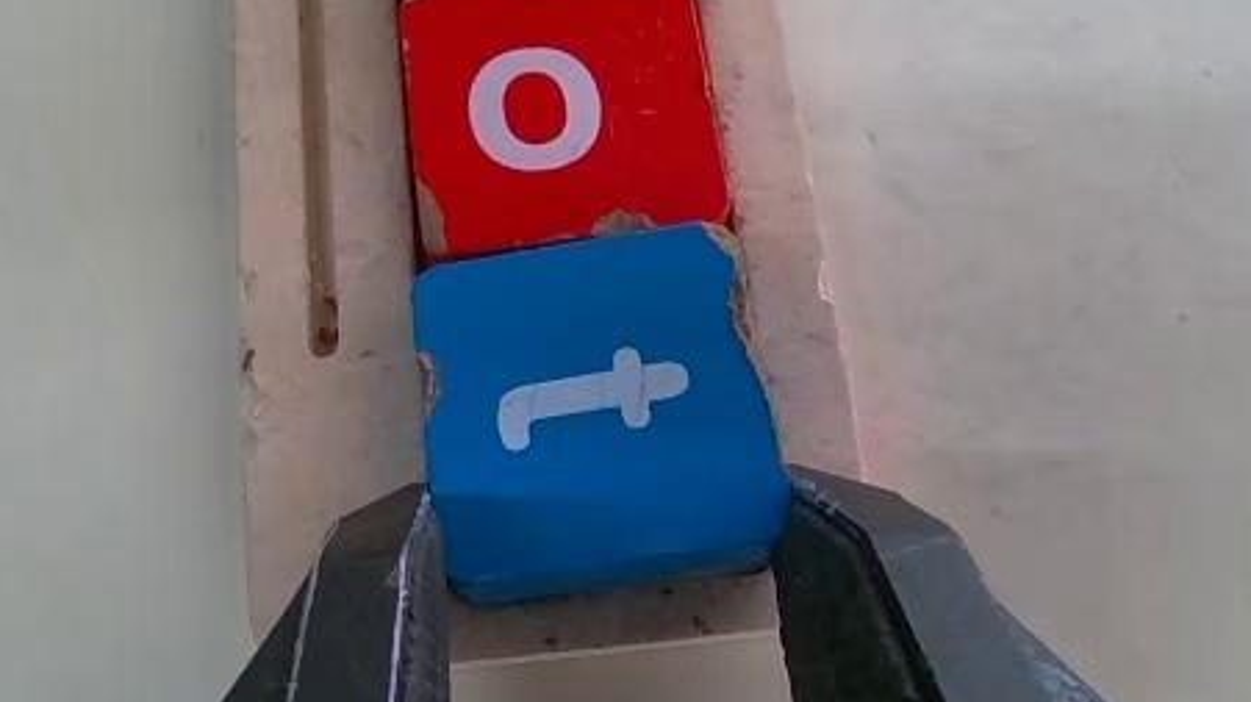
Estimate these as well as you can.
<question>How wide must the gripper open to fit around the blue block @ (600, 439) (cm)?</question>
<answer>3.0 cm</answer>
